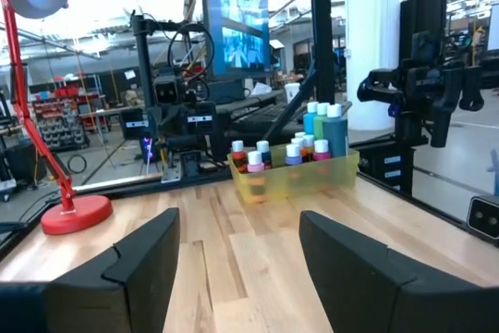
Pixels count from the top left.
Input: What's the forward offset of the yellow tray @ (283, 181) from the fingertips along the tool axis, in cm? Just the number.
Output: 35.6
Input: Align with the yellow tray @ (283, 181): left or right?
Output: right
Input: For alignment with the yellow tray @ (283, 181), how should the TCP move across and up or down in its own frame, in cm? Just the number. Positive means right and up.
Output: [10.2, -13.0]
